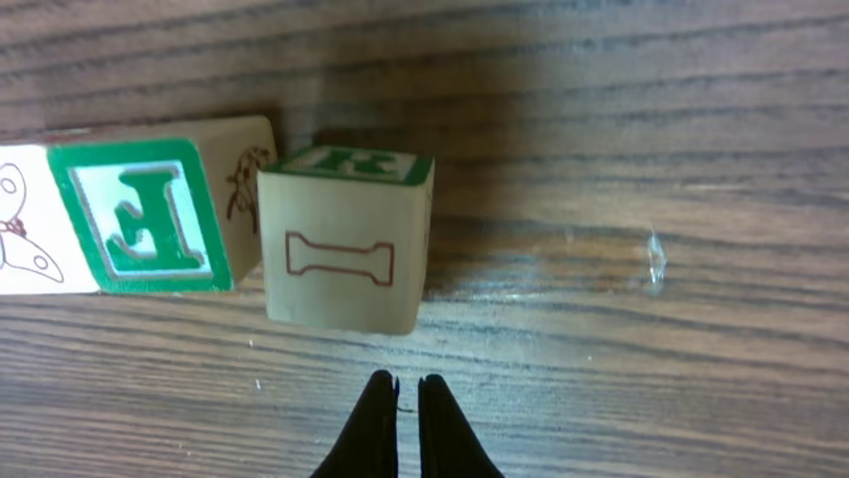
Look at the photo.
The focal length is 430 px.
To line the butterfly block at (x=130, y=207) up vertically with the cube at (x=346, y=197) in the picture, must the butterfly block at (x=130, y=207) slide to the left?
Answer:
no
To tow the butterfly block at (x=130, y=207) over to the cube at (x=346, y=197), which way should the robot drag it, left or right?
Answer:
right
